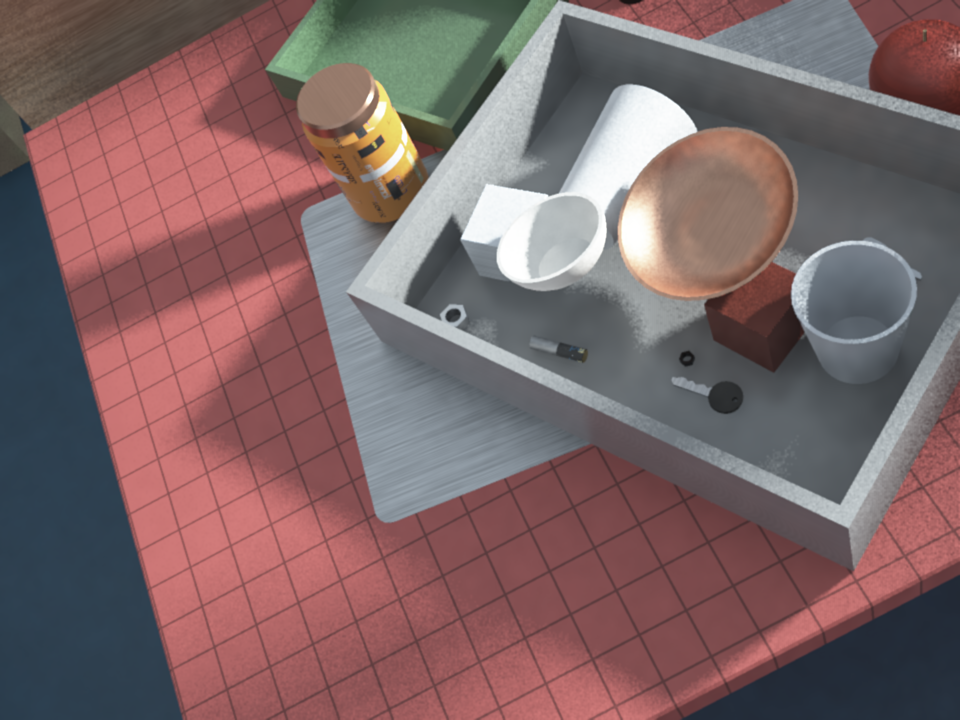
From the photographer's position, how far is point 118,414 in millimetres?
1052

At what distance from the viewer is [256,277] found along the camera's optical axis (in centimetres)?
108.0

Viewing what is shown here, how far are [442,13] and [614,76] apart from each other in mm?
198

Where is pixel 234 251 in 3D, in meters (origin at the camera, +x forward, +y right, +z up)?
(1.102, -0.211, 0.093)

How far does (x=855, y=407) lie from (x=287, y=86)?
58.3 cm

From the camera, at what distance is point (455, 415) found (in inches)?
37.70

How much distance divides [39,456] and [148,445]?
96.0cm

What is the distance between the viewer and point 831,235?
3.070ft

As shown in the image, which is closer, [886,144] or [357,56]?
[886,144]

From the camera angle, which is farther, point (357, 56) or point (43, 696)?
point (43, 696)

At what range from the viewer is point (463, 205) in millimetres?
1011

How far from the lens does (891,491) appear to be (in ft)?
2.68

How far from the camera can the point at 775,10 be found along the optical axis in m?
1.06

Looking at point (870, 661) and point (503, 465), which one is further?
point (870, 661)

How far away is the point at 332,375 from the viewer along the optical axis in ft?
3.31

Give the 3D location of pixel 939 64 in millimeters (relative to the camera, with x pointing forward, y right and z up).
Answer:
(901, 323, 208)

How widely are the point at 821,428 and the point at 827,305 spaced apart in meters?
0.09

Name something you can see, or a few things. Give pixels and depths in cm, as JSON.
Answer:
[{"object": "cup", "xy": [855, 308], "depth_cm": 88.8}]
